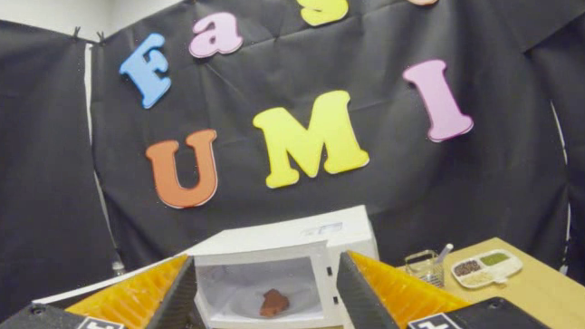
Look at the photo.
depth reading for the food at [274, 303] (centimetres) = 63.5
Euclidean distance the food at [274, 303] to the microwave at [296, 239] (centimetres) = 21.6
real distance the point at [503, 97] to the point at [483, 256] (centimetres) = 61.2
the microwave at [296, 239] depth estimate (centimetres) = 58.5
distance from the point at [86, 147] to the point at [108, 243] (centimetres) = 51.5
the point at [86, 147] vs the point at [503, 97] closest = point at [503, 97]
